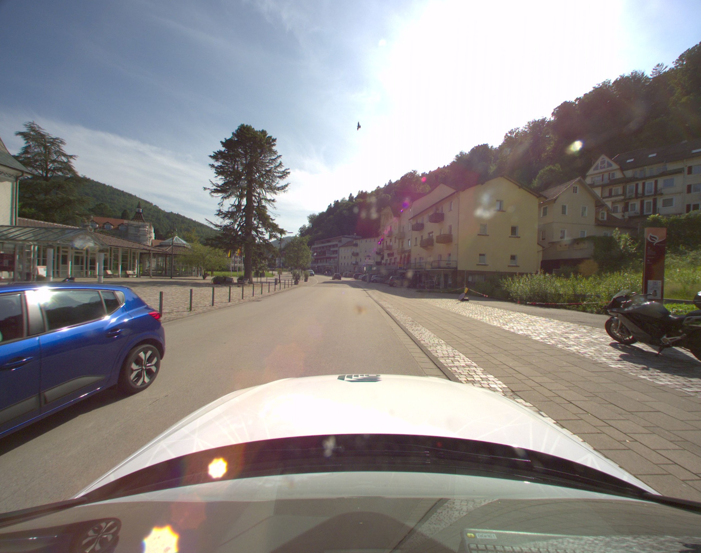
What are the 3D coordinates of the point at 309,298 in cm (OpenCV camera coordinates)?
(-302, 154, 1721)

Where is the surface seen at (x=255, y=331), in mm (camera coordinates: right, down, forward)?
(-2770, 1549, 7267)

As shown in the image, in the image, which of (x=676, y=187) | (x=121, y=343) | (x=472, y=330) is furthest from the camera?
(x=676, y=187)

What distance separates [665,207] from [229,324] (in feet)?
215

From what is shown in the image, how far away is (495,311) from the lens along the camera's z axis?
11.2m

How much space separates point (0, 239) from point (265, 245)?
54.4 feet

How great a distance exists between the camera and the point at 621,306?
17.1 ft

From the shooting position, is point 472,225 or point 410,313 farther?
point 472,225

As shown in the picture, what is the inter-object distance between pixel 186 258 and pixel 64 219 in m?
19.9

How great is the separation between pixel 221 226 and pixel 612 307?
31.9 meters

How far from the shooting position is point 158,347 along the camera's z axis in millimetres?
3798

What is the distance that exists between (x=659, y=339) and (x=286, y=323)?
8.71m

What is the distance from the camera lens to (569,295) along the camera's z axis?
14.4 m

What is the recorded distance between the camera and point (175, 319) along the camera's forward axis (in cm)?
417

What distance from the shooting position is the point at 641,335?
516cm

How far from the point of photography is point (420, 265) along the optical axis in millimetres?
38467

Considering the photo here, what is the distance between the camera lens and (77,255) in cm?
2474

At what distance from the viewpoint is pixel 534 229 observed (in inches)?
1337

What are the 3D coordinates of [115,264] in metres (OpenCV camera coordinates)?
(-27.13, -1.17, 29.69)

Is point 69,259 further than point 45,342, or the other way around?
point 69,259

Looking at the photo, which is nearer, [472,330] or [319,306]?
[472,330]

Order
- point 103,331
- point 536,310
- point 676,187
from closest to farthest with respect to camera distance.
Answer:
1. point 103,331
2. point 536,310
3. point 676,187

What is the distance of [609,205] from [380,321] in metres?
61.0
